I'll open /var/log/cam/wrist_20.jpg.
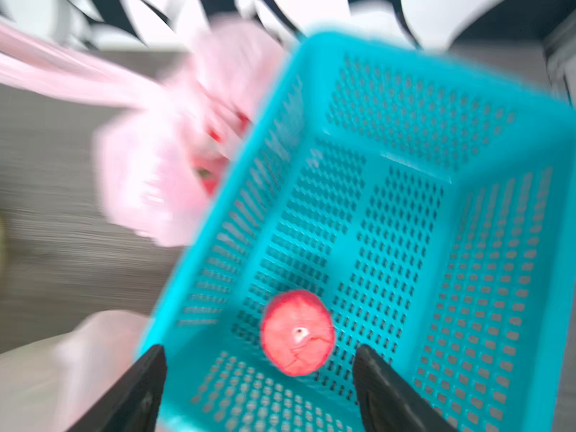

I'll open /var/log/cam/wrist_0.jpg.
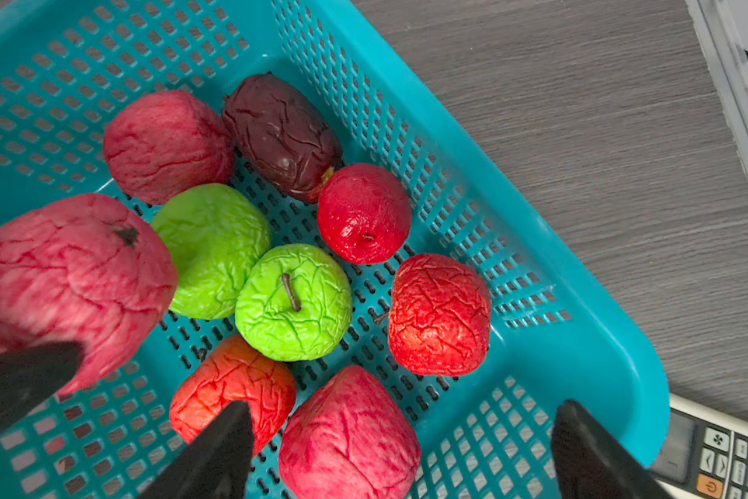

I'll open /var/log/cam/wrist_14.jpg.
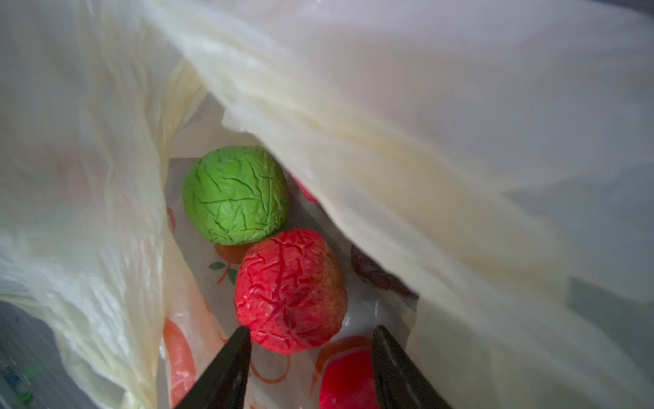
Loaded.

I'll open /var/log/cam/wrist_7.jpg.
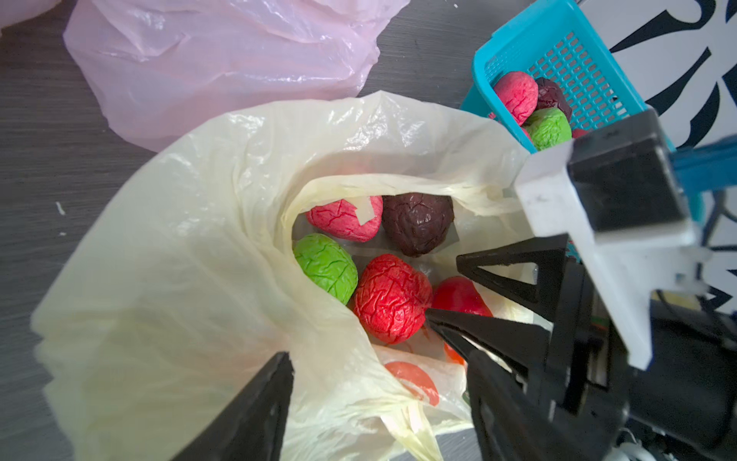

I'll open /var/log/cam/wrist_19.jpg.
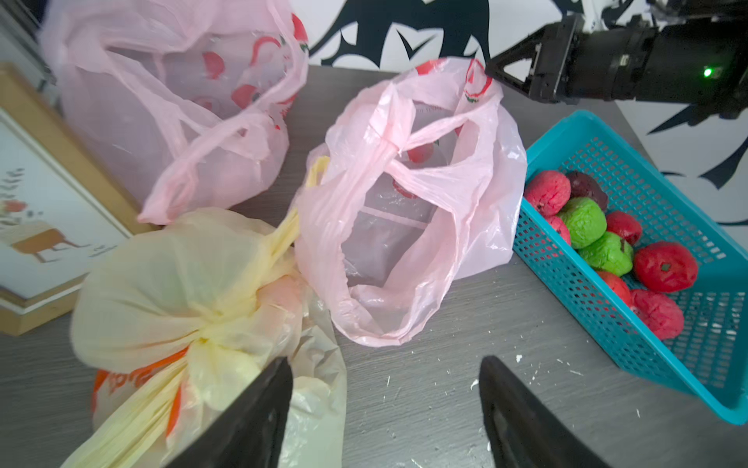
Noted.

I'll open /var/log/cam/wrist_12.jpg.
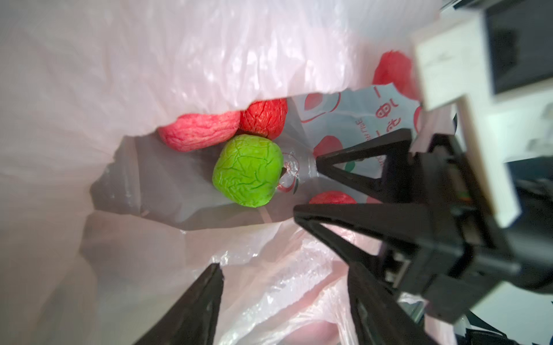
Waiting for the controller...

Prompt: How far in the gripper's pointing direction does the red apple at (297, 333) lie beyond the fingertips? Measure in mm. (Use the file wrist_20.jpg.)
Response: About 88 millimetres

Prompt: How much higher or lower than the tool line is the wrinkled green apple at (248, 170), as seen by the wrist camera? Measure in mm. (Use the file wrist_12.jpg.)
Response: 16 millimetres up

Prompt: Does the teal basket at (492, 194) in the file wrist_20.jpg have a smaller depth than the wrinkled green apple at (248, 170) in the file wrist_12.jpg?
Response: No

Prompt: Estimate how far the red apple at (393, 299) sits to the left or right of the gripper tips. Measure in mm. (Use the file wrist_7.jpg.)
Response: 15 millimetres right

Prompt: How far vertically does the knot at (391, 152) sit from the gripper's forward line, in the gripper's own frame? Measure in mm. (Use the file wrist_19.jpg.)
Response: 41 millimetres up

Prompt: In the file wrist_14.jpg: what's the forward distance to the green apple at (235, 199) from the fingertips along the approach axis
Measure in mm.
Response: About 46 millimetres

